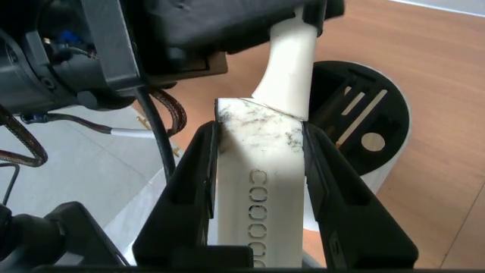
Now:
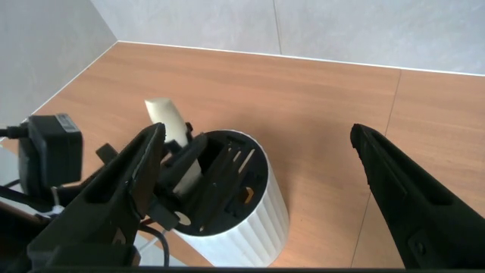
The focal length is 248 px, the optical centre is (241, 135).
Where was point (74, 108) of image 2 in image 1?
hidden
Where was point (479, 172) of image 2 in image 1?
out of view
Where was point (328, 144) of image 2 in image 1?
[434, 111]
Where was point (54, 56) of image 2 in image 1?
out of view
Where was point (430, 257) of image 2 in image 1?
on the gripper
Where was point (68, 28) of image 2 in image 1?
out of view
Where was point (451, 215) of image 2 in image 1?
on the gripper
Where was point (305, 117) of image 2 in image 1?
[407, 75]
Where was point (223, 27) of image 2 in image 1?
out of view
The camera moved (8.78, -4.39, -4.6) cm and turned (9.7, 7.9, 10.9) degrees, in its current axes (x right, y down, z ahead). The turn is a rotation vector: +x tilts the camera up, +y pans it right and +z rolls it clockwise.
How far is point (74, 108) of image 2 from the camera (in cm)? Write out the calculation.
In image 1: hidden, so can't triangulate
Depth ~ 94.5 cm
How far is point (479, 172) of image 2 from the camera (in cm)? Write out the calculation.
In image 1: out of view, so can't triangulate
Depth ~ 42.4 cm
